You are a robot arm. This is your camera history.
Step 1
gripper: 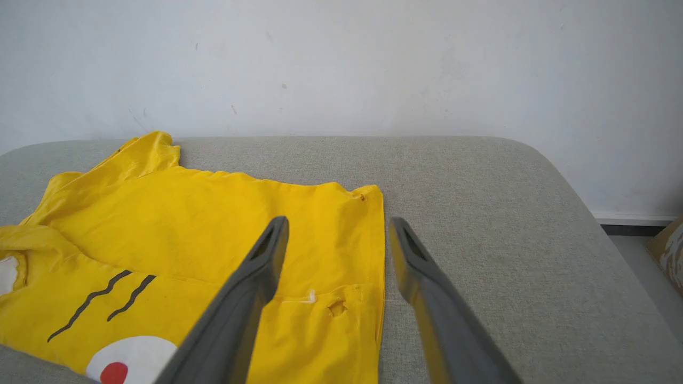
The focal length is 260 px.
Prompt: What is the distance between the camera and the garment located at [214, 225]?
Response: I'd say 288 millimetres.

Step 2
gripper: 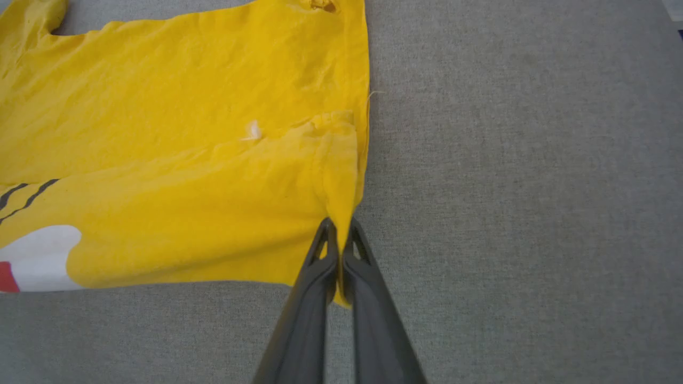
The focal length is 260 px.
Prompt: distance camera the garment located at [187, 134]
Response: Roughly 183 millimetres.

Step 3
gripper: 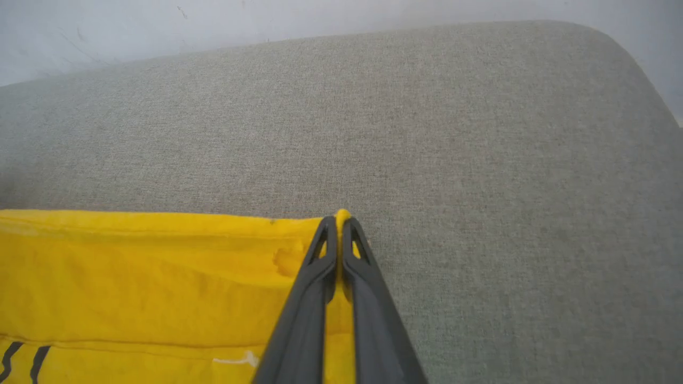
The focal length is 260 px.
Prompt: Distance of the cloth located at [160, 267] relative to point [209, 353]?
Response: They're about 69 millimetres apart.

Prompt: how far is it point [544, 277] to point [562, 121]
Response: Roughly 129 millimetres.

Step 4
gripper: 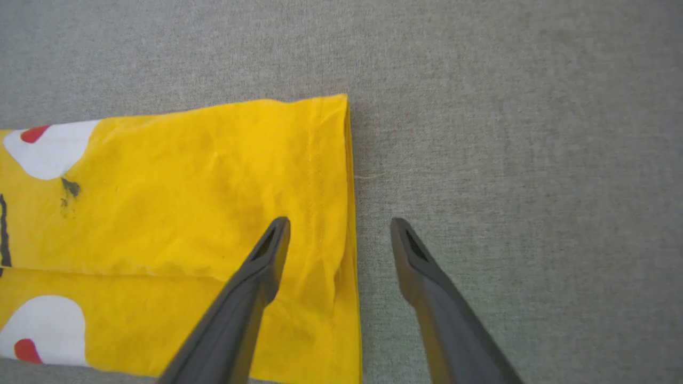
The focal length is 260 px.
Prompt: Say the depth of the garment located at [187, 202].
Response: Depth: 134 millimetres.

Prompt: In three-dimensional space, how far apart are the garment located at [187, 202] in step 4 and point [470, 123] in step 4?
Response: It's about 149 millimetres.

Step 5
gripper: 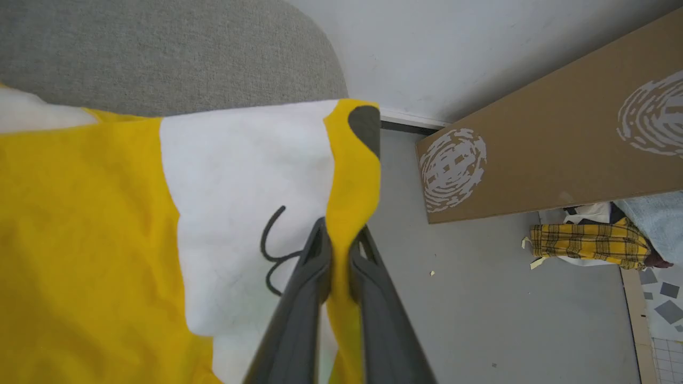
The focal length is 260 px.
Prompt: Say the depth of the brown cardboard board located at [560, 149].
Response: 398 millimetres or so.

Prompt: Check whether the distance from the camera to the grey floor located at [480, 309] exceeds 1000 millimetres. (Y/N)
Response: N.

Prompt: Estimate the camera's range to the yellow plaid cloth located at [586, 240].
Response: The yellow plaid cloth located at [586, 240] sits about 628 millimetres away.

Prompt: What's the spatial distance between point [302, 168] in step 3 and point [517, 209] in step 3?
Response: Roughly 152 millimetres in a straight line.

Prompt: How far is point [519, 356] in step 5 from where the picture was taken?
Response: It's roughly 620 millimetres from the lens.

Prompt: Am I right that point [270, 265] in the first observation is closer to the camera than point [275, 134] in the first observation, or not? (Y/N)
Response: Y.

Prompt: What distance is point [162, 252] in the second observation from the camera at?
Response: It's 145 millimetres away.

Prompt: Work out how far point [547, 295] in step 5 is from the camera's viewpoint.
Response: Looks like 711 millimetres.

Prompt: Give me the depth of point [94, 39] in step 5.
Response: About 165 millimetres from the camera.

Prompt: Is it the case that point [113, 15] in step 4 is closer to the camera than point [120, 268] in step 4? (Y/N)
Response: N.

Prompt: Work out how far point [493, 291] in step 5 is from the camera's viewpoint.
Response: About 630 millimetres from the camera.

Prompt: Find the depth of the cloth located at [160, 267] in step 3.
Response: Roughly 178 millimetres.

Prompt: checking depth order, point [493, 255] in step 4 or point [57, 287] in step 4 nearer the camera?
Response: Point [493, 255] in step 4 is nearer the lens.

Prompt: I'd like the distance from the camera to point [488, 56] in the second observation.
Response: Around 179 millimetres.

